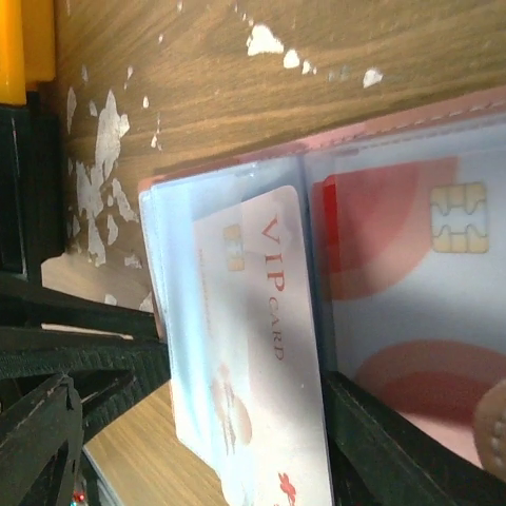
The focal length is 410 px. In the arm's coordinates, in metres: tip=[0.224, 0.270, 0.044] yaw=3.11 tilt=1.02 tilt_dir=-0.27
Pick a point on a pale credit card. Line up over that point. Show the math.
Pale credit card: pixel (268, 436)
Where the gripper would land: (253, 375)
Gap right in the image ≈ 0.007 m
Gap up in the image ≈ -0.014 m
Image right, in the arm's axes = (cos(yaw), sin(yaw)) = (cos(3.11), sin(3.11)) = (-1.000, 0.032)
Image up, in the arm's axes = (-sin(yaw), cos(yaw)) = (-0.032, -1.000)
Move = gap right × image right + gap up × image up = 0.007 × (-1.000, 0.032) + (-0.014) × (-0.032, -1.000) = (-0.007, 0.014) m
Target = tip + move = (0.224, 0.270) + (-0.007, 0.014) = (0.217, 0.284) m
Distance to move = √((-0.007)² + 0.014²) = 0.016 m
Already lined up (within 0.02 m)? 0.016 < 0.02, so yes
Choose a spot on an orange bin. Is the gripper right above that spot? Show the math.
Orange bin: pixel (5, 34)
Where the gripper would land: (253, 375)
Gap right in the image ≈ -0.167 m
Gap up in the image ≈ 0.112 m
Image right, in the arm's axes = (cos(yaw), sin(yaw)) = (cos(3.11), sin(3.11)) = (-1.000, 0.032)
Image up, in the arm's axes = (-sin(yaw), cos(yaw)) = (-0.032, -1.000)
Move = gap right × image right + gap up × image up = -0.167 × (-1.000, 0.032) + 0.112 × (-0.032, -1.000) = (0.163, -0.117) m
Target = tip + move = (0.224, 0.270) + (0.163, -0.117) = (0.387, 0.153) m
Distance to move = √(0.163² + (-0.117)²) = 0.201 m
Lined up (within 0.02 m)? 0.201 ≥ 0.02, so no
